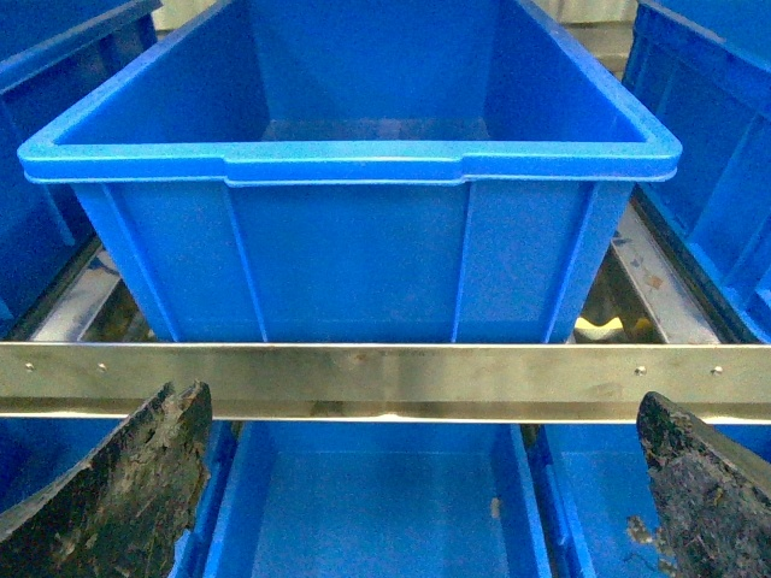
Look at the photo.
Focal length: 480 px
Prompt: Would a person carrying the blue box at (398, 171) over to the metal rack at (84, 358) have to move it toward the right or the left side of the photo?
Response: left

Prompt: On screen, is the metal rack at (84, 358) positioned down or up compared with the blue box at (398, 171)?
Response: down

